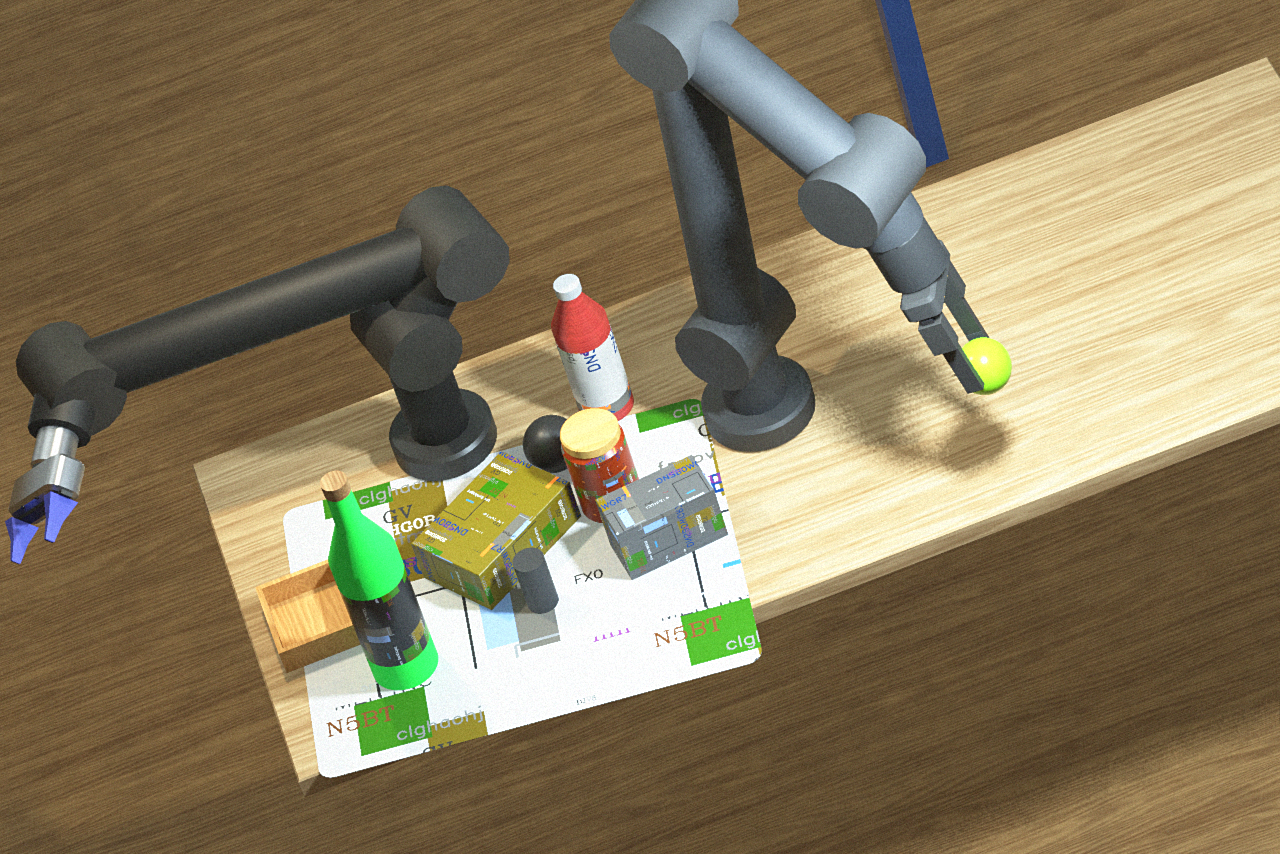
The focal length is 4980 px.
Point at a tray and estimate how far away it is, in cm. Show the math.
Position in the image: (307, 616)
Endpoints: (270, 630), (343, 602)
Apparent span = sqrt((343 - 270)**2 + (630 - 602)**2) = 78 px
Real span ~ 8.8 cm
Distance from the camera = focal length * real span / apparent span = 4980 * 8.8 / 78 = 561.8 cm
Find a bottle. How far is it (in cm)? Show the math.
Position in the image: (377, 592)
Endpoints: (340, 592), (404, 566)
Apparent span = sqrt((404 - 340)**2 + (592 - 566)**2) = 69 px
Real span ~ 7.5 cm
Distance from the camera = focal length * real span / apparent span = 4980 * 7.5 / 69 = 541.3 cm
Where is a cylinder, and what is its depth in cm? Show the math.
Position in the image: (535, 580)
Endpoints: (524, 549), (546, 612)
Apparent span = sqrt((546 - 524)**2 + (612 - 549)**2) = 67 px
Real span ~ 7.8 cm
Distance from the camera = focal length * real span / apparent span = 4980 * 7.8 / 67 = 579.8 cm
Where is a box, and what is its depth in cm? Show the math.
Position in the image: (662, 517)
Endpoints: (609, 542), (714, 492)
Apparent span = sqrt((714 - 609)**2 + (542 - 492)**2) = 116 px
Real span ~ 12.8 cm
Distance from the camera = focal length * real span / apparent span = 4980 * 12.8 / 116 = 549.5 cm
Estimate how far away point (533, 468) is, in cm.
562.4
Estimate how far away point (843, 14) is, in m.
7.235
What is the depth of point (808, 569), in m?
5.501
